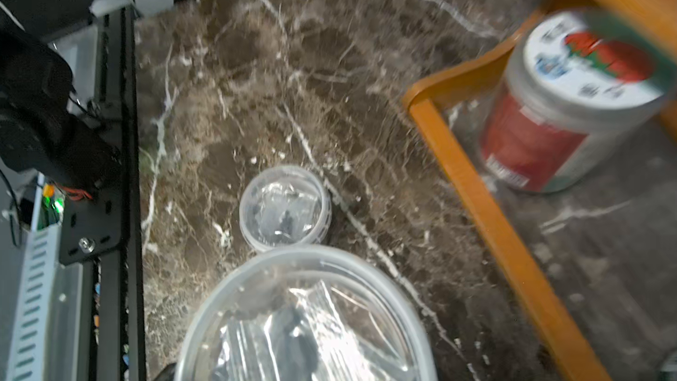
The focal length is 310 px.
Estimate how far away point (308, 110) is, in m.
0.350
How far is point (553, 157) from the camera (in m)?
0.209
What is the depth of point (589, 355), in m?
0.192
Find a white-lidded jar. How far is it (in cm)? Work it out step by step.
Pixel: (589, 79)
Opposite edges: (516, 46), (612, 151)
Apparent size = √((612 - 516)² + (151 - 46)²) = 142 px
Actual size ≈ 8.4 cm
Distance = focal length × actual size / apparent size = 310 × 8.4 / 142 = 18.3 cm
